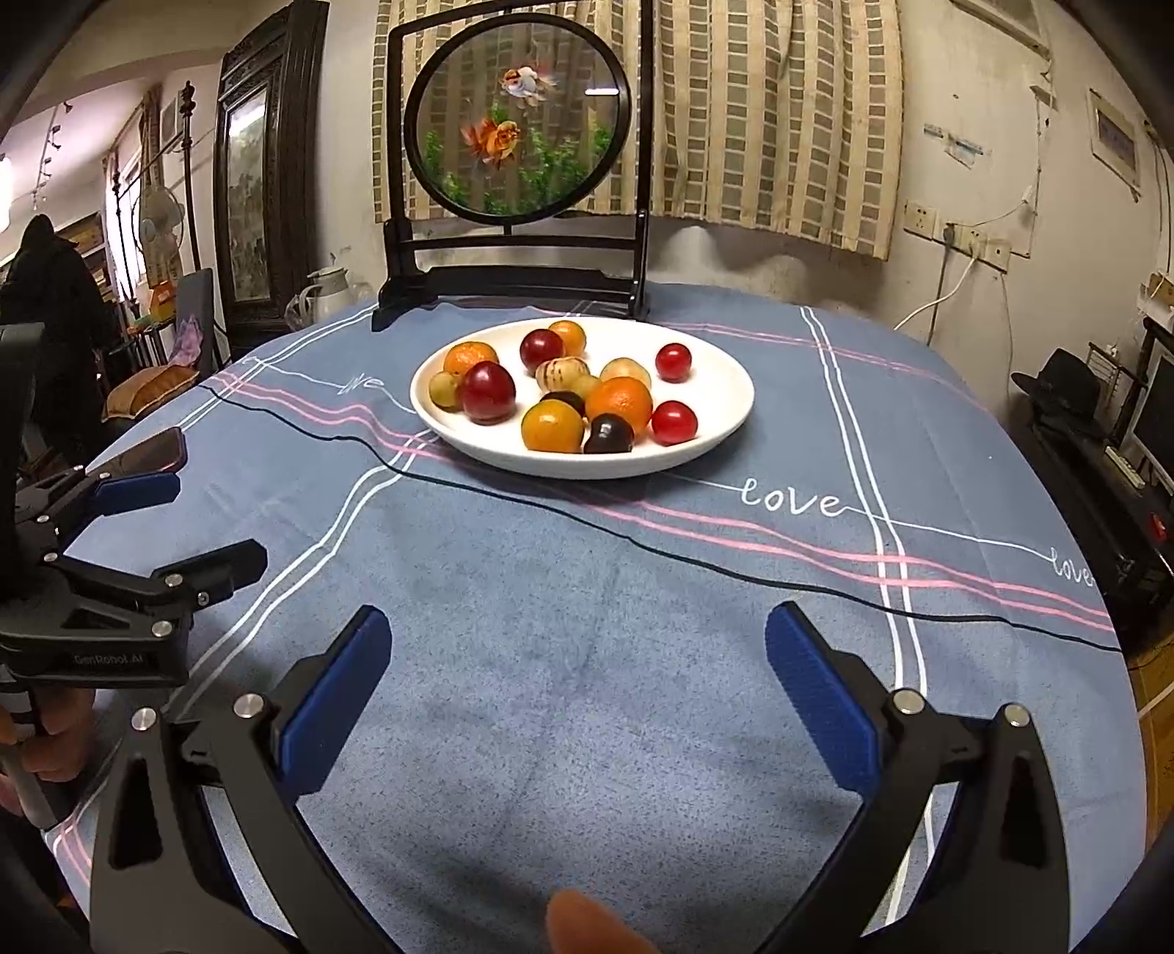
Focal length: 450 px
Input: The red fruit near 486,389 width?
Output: 1.5 in.
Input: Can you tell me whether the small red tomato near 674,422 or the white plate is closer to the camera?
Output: The small red tomato.
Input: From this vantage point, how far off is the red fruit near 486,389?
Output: 11.7 in.
